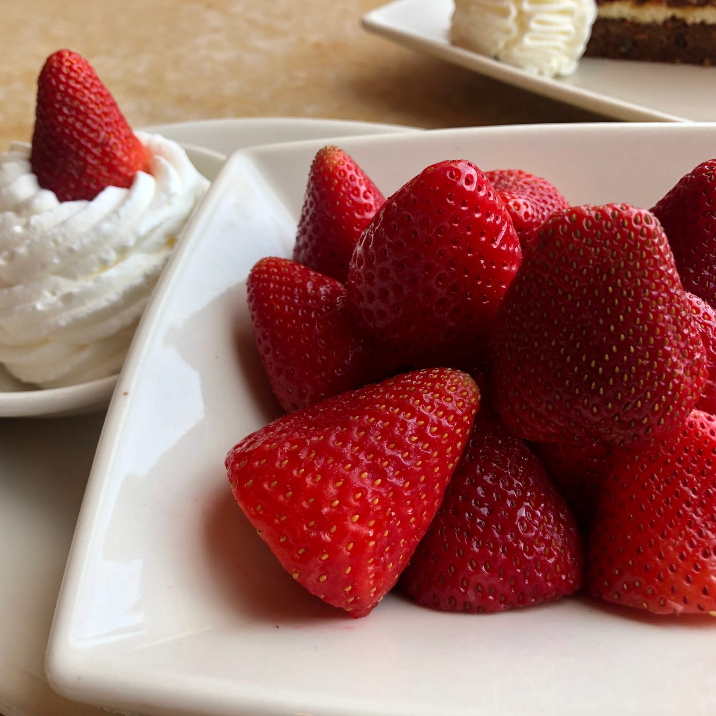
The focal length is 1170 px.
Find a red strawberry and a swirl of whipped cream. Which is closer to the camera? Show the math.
Red strawberry: at (355, 481), depth ≈ 22.4 cm
Swirl of whipped cream: at (74, 263), depth ≈ 34.1 cm
Depths: 22.4 < 34.1
Closer: red strawberry
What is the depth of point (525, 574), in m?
0.233
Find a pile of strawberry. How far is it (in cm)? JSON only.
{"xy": [555, 411], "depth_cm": 23.0}
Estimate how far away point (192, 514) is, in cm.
24.2
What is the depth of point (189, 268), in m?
0.282
